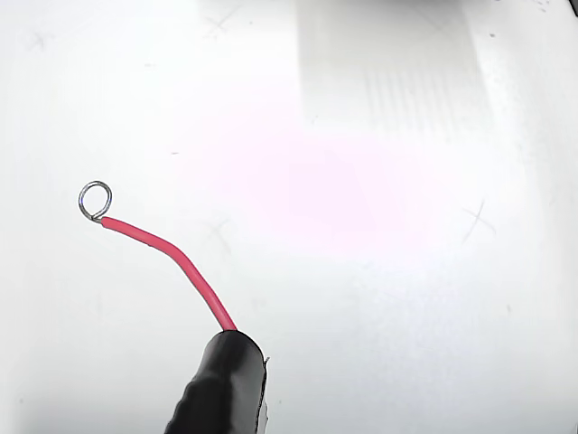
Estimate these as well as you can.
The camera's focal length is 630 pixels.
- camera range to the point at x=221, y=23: 0.31 m
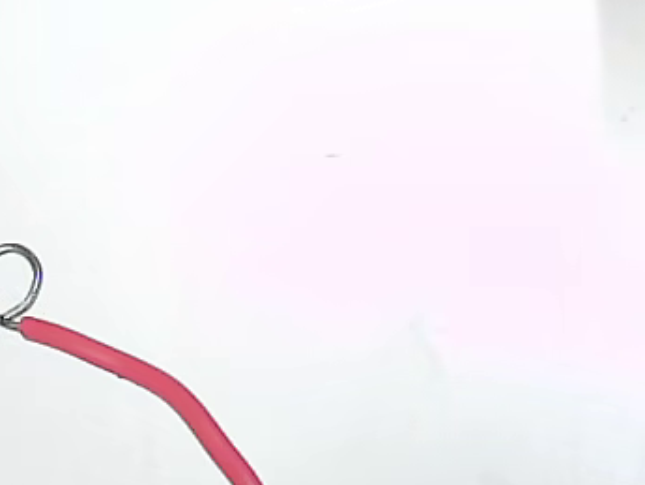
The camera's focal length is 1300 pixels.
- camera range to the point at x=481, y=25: 0.30 m
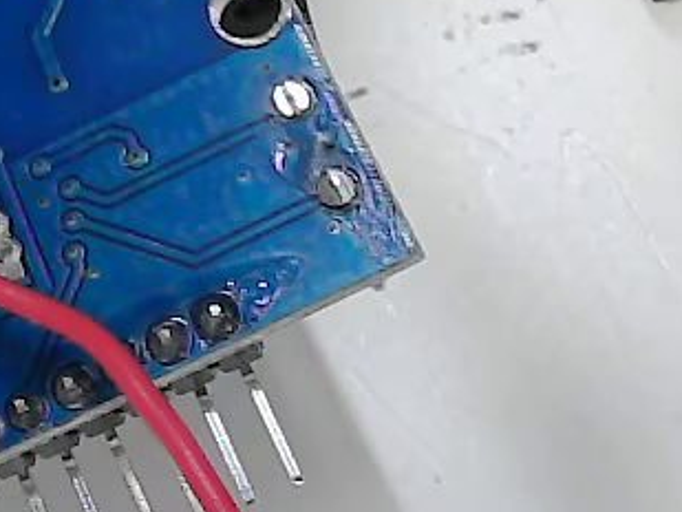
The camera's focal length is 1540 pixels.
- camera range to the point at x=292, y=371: 0.22 m
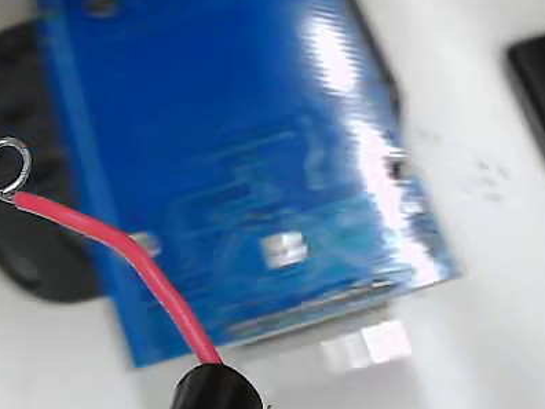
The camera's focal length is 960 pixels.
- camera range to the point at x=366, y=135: 0.24 m
